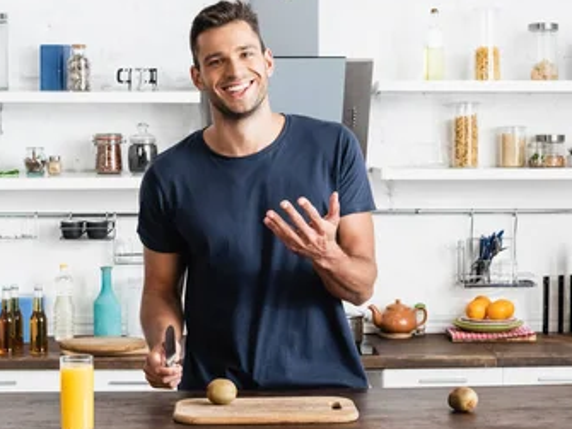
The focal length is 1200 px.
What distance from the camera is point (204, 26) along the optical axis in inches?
113

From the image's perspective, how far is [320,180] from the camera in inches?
114

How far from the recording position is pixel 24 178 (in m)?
4.70

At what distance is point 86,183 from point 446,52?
5.20 ft

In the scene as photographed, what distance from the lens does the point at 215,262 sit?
9.35ft

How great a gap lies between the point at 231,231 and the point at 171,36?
89.2 inches

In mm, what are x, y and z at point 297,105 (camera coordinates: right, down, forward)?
(44, -407, 4471)

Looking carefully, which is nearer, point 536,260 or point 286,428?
point 286,428

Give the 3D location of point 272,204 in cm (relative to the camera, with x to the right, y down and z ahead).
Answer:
(-3, -2, 285)

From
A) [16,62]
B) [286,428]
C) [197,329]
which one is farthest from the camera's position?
[16,62]

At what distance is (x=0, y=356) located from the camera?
4.39m

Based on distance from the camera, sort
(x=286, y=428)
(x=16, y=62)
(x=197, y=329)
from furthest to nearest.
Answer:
(x=16, y=62) → (x=197, y=329) → (x=286, y=428)

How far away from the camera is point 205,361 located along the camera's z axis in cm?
291

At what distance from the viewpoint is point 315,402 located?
259 centimetres

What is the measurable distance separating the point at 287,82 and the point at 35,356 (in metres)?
1.37

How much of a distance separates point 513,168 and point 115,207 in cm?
165

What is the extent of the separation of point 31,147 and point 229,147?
224cm

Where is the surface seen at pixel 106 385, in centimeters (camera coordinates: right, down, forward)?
(-65, 62, 435)

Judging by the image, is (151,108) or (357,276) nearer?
(357,276)

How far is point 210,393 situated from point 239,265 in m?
0.38

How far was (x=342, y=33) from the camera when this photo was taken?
16.3 feet

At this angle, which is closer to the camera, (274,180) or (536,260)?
(274,180)

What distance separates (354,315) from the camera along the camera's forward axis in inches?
188
